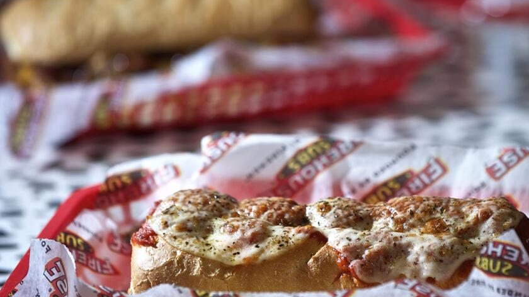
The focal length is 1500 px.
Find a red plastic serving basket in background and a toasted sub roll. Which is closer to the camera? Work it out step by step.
Red plastic serving basket in background: at (290, 80), depth: about 95.4 cm
Toasted sub roll: at (314, 242), depth: about 63.9 cm
Comparison: 63.9 < 95.4
Closer to the camera: toasted sub roll
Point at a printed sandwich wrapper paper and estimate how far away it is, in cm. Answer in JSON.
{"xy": [354, 174], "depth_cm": 71.9}
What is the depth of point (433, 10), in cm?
125.6
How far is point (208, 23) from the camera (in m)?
1.041
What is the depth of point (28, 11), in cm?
102.7
